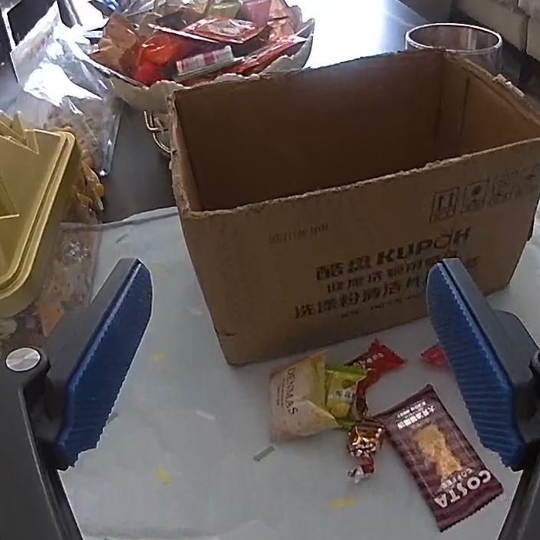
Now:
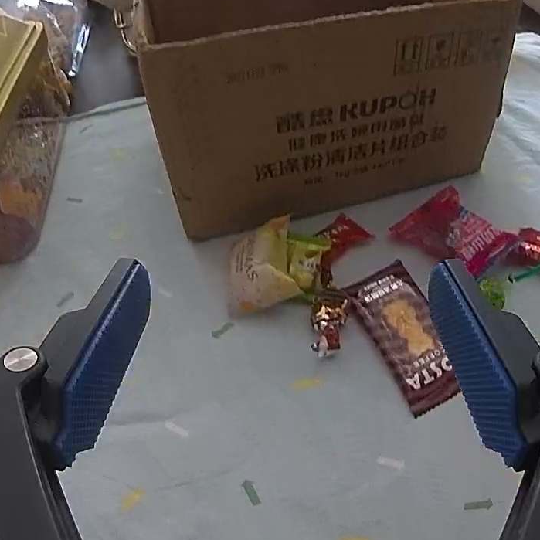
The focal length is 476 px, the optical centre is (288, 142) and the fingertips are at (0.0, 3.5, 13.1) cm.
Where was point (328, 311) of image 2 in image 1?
[363, 441]
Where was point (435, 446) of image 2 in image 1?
out of view
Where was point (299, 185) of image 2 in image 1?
[336, 318]
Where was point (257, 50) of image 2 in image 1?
[299, 215]
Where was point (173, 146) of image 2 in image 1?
[215, 295]
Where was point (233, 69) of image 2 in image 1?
[275, 232]
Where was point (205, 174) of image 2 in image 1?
[246, 317]
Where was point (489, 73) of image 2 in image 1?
[522, 206]
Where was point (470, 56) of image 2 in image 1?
[504, 194]
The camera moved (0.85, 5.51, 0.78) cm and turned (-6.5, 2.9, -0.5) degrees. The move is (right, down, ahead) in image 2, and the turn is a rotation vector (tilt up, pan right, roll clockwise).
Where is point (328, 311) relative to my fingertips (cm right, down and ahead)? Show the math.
Match in image 1: (363, 441)
Lens distortion: too large to triangulate
Depth ≈ 24.8 cm
Right of the camera ≈ 2.2 cm
Down from the camera ≈ 9.2 cm
Offset = (right, down, depth) - fingertips = (2.2, 9.2, 24.8) - (0.0, 3.5, 13.1) = (2.2, 5.7, 11.7) cm
If I closed now, would that point be between the fingertips? no
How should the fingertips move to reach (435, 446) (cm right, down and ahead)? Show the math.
Match in image 1: out of view, so can't triangulate
Depth ≈ 19.8 cm
Right of the camera ≈ 7.5 cm
Down from the camera ≈ 15.5 cm
Offset = (right, down, depth) - fingertips = (7.5, 15.5, 19.8) - (0.0, 3.5, 13.1) = (7.5, 12.0, 6.7) cm
If I closed now, would that point be between the fingertips? no
